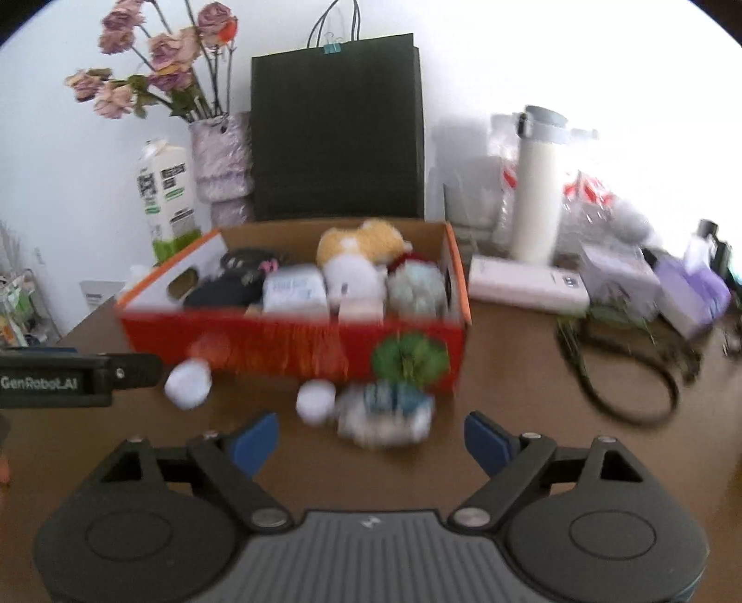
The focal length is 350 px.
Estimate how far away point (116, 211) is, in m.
0.72
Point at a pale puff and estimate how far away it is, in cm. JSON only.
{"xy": [412, 287], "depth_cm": 32.6}
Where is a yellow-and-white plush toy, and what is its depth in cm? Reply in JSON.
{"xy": [357, 245], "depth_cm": 37.0}
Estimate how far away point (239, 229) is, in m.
0.45
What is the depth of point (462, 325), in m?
0.23
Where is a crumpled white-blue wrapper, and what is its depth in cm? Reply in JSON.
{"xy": [384, 412], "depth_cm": 23.4}
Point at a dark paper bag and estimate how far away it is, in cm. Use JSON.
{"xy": [338, 129], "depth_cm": 40.7}
